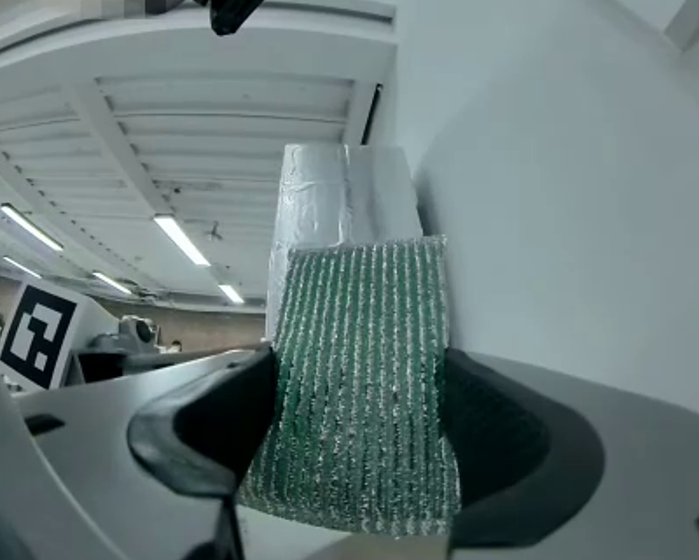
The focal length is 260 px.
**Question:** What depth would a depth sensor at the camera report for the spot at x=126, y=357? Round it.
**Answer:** 12 cm

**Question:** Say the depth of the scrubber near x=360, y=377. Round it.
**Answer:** 10 cm

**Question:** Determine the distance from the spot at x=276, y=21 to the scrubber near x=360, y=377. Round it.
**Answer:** 143 cm

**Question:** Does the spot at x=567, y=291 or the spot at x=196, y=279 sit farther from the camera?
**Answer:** The spot at x=196, y=279

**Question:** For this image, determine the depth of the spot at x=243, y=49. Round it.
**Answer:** 87 cm

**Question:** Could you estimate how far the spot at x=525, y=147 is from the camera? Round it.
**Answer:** 36 cm

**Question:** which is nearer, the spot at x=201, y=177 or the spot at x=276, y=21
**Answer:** The spot at x=276, y=21

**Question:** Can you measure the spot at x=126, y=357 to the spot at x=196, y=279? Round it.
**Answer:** 522 cm

